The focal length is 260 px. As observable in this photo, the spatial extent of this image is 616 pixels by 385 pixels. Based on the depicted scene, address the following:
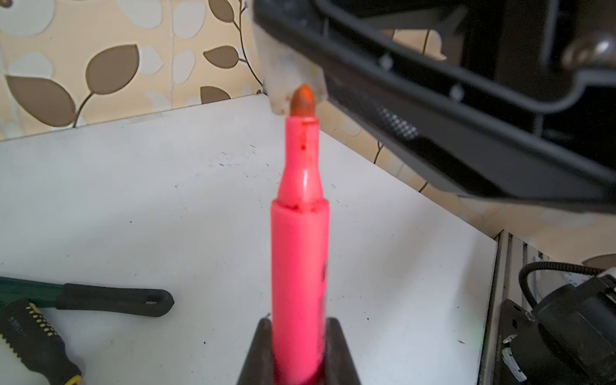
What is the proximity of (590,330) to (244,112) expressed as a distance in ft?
2.210

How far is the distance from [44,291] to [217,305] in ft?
0.545

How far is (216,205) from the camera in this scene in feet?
1.357

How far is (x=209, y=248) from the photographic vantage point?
14.02 inches

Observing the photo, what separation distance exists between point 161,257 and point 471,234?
563mm

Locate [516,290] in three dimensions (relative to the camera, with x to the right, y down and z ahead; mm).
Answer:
(356, 156, 465)

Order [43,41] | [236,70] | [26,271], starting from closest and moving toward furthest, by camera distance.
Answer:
[26,271] → [43,41] → [236,70]

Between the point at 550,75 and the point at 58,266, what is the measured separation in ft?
1.355

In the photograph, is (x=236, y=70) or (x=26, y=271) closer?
(x=26, y=271)

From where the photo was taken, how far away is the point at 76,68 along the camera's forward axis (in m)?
0.439

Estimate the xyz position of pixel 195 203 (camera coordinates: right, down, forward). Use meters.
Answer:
(-0.177, 0.015, 0.405)

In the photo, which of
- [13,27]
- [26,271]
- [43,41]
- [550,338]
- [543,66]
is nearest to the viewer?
[543,66]

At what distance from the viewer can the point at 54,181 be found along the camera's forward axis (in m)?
0.364

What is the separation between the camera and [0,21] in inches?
13.68

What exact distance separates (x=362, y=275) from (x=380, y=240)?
0.088 meters

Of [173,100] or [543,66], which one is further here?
[173,100]

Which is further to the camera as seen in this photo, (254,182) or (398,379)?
(254,182)

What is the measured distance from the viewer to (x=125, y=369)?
0.239 m

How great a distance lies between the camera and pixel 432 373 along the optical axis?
32.0cm

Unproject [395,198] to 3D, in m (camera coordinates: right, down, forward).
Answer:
(0.186, 0.012, 0.569)

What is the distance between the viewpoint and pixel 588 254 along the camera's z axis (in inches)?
21.04

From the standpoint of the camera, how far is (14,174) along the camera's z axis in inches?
13.96

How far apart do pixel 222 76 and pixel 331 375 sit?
0.739 meters
